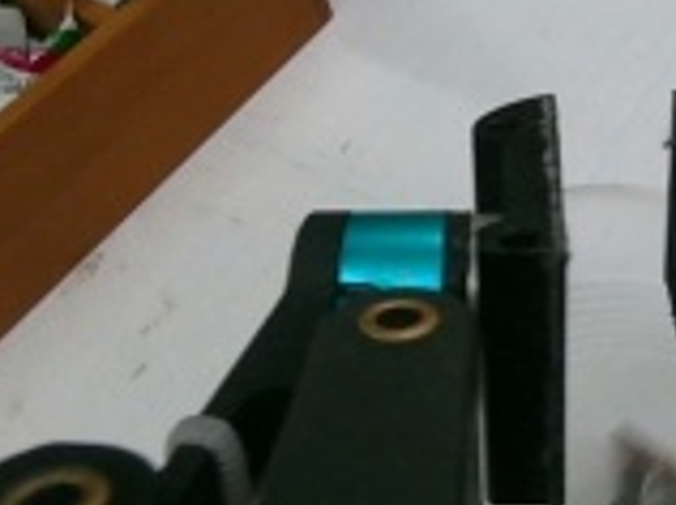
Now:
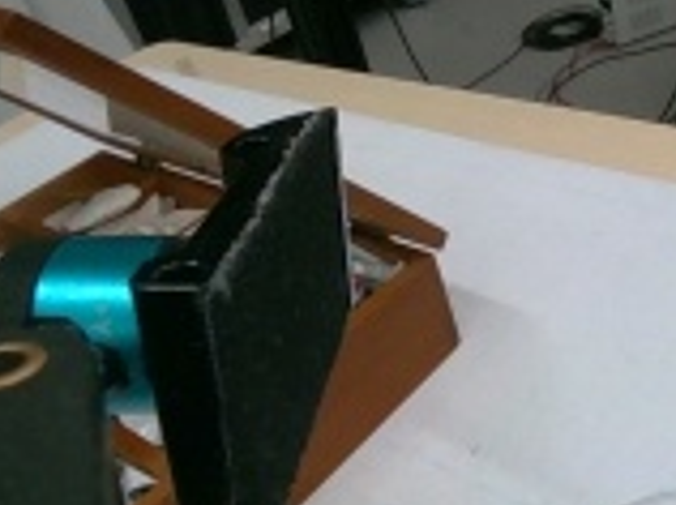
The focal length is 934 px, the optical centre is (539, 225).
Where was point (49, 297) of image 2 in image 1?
moved
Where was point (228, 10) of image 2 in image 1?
out of view
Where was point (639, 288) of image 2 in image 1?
out of view
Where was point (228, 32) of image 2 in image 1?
out of view
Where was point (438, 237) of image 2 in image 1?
out of view
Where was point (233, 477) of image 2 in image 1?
on the gripper
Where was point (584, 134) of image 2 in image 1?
out of view
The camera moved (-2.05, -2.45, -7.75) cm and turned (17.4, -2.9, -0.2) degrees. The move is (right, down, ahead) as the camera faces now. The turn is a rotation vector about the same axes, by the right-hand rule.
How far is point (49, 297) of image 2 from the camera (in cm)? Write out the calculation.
Match in image 1: it moved, so can't triangulate
Depth ≈ 8.0 cm
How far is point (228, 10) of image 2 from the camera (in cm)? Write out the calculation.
Match in image 1: out of view, so can't triangulate
Depth ≈ 217.2 cm
